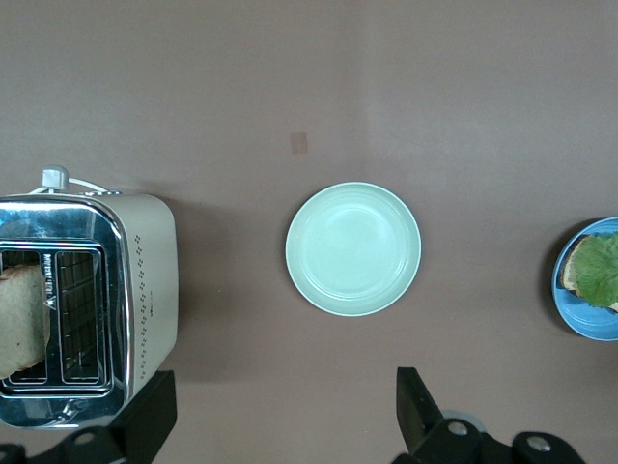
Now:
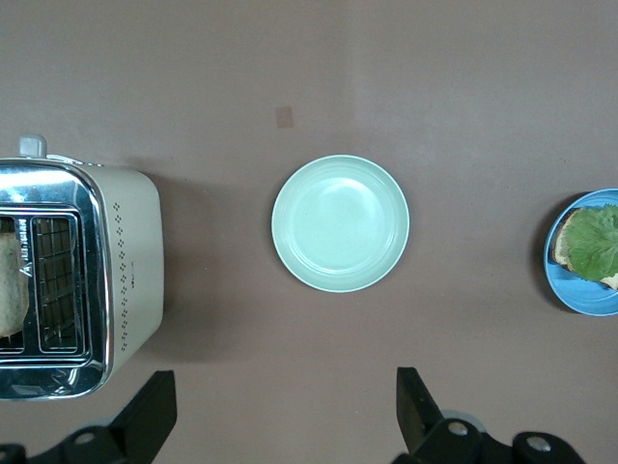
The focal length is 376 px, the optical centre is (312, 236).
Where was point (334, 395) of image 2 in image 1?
[344, 416]
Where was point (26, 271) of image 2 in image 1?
[50, 304]
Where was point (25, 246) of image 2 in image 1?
[50, 280]
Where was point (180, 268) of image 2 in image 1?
[193, 290]
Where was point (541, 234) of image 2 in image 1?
[550, 260]
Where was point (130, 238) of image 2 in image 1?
[149, 268]
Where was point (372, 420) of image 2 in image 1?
[380, 440]
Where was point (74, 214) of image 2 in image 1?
[98, 249]
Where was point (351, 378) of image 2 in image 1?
[360, 399]
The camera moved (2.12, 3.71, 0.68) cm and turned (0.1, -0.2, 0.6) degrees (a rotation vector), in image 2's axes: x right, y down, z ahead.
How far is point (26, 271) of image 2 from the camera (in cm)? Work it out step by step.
In image 1: (50, 304)
Lens distortion: small
With the camera's turn undone = (50, 304) rotated by (-0.1, 0.2, -0.6) degrees = (53, 307)
Disparity in y = 307 - 271 = 36 px
Pixels from centre = 307 - 236 = 71 px
Depth = (focal length * move down - pixels from centre * move ahead) / disparity = (376 * 3.71 - 71 * 0.68) / 36 = (1394.96 - 48.28) / 36 = 1346.68 / 36 = 37.4 cm
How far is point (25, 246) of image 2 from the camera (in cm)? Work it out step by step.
In image 1: (50, 280)
Lens distortion: small
With the camera's turn undone = (50, 280) rotated by (-0.1, 0.2, -0.6) degrees = (52, 283)
Disparity in y = 283 - 246 = 37 px
Pixels from centre = 283 - 236 = 47 px
Depth = (focal length * move down - pixels from centre * move ahead) / disparity = (376 * 3.71 - 47 * 0.68) / 37 = (1394.96 - 31.96) / 37 = 1363 / 37 = 36.8 cm
